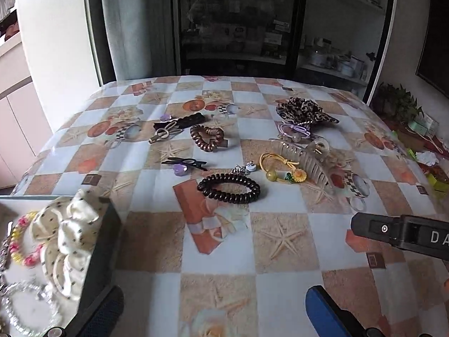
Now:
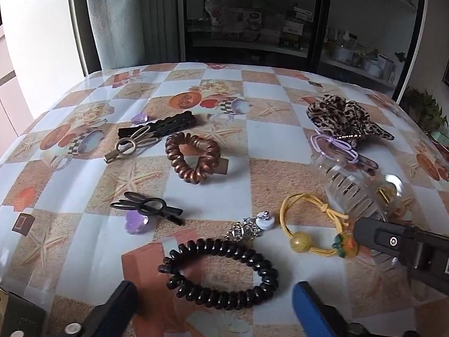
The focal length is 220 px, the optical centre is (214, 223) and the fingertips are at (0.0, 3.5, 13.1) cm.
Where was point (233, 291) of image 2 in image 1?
[237, 197]
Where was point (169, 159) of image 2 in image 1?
[193, 139]
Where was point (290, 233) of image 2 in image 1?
[266, 171]
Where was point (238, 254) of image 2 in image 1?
[237, 180]
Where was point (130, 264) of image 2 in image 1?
[178, 190]
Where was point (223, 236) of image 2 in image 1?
[229, 172]
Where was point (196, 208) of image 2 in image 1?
[212, 163]
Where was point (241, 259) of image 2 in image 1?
[240, 183]
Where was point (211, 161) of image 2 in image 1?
[220, 138]
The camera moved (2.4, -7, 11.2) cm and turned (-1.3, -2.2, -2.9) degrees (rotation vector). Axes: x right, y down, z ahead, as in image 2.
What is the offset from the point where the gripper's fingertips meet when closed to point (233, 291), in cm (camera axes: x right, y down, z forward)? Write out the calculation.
Same point in image 1: (237, 197)
Lens distortion: small
Corrected for the turn = (237, 197) rotated by (1.3, 2.2, 2.9) degrees = (247, 193)
Shift in y = 193 - 291 = -98 px
Pixels from centre = 193 - 223 = -30 px
Depth = (focal length * move down - pixels from centre * move ahead) / shift = (220 * (-7) - (-30) * 11.2) / (-98) = (-1540 - (-336)) / (-98) = -1204 / (-98) = 12.3 cm
Right of the camera = (x - centre x) * depth / focal length = (233 - 214) * 12.3 / 220 = 1.1 cm
Down from the camera = (y - centre y) * depth / focal length = (291 - 223) * 12.3 / 220 = 3.8 cm
Offset = (right, down, depth) - fingertips = (1.1, 3.8, 12.3) - (0.0, 3.5, 13.1) = (1.1, 0.3, -0.8) cm
Is that point where the fingertips would close? yes
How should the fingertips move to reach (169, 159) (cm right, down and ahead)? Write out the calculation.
Same point in image 1: (193, 139)
Lens distortion: small
Corrected for the turn = (193, 139) rotated by (1.3, 2.2, 2.9) degrees = (206, 133)
Shift in x = 206 - 169 = 37 px
Pixels from centre = 206 - 214 = -8 px
Depth = (focal length * move right - pixels from centre * move ahead) / shift = (220 * 2.4 - (-8) * 11.2) / 37 = (528 - (-89.6)) / 37 = 617.6 / 37 = 16.7 cm
Right of the camera ~ -3.6 cm
Down from the camera ~ -5.1 cm
Offset = (right, down, depth) - fingertips = (-3.6, -5.1, 16.7) - (0.0, 3.5, 13.1) = (-3.6, -8.6, 3.6) cm
Is that point where the fingertips would close? no
